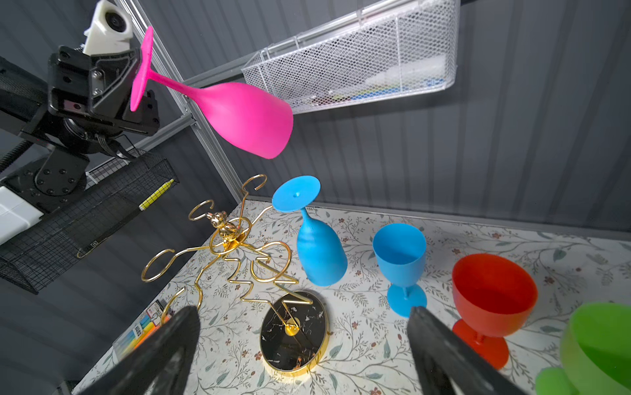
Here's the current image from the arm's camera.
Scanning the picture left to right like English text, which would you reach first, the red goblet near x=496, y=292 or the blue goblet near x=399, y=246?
The blue goblet.
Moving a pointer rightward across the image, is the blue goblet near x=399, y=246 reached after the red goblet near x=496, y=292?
No.
